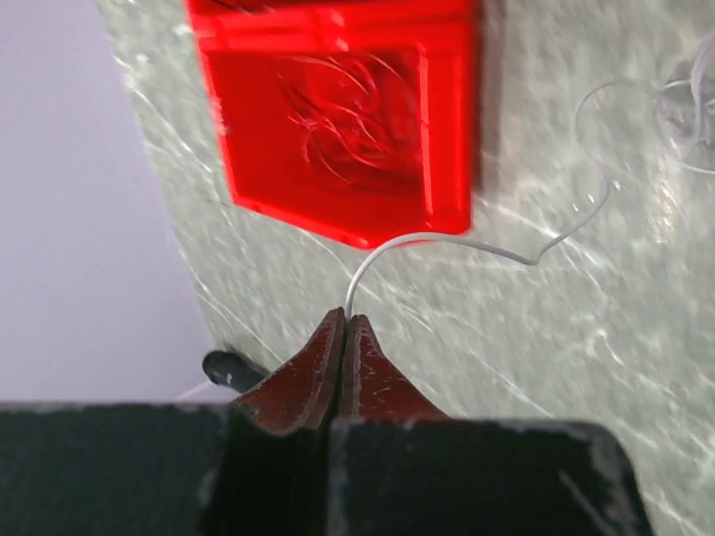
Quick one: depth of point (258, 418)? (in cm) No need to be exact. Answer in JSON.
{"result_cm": 7}
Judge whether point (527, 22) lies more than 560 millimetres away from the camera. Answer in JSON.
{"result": false}
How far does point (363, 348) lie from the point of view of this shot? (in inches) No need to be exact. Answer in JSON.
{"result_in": 4}
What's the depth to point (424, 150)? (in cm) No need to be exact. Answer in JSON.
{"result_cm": 27}
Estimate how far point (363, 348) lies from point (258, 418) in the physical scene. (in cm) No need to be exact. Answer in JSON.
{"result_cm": 4}
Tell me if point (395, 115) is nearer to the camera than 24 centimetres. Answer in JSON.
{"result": false}
